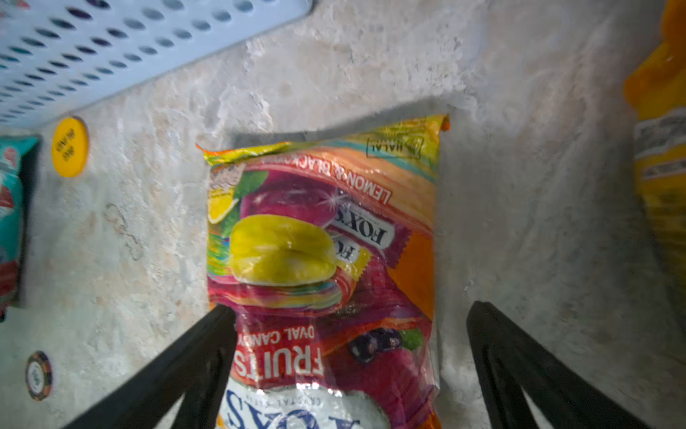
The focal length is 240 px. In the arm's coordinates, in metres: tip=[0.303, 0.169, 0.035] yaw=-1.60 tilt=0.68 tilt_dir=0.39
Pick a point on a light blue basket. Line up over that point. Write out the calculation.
Light blue basket: at (79, 49)
Going straight down, the gripper lands at: (356, 337)
Error right in the image ≈ -0.155 m
Error up in the image ≈ 0.142 m
Image right, in the arm's axes = (cos(yaw), sin(yaw)) = (cos(-1.60), sin(-1.60)) = (-0.029, -1.000)
Image up, in the arm's axes = (-sin(yaw), cos(yaw)) = (1.000, -0.029)
Move = error right · image right + error up · image up = -0.155 · (-0.029, -1.000) + 0.142 · (1.000, -0.029) = (0.146, 0.151) m
Goal = tip + move = (0.303, 0.169) + (0.146, 0.151) = (0.449, 0.320) m
Distance to move = √(0.146² + 0.151²) = 0.210 m
Already lined up (within 0.02 m)? 0.210 ≥ 0.02, so no
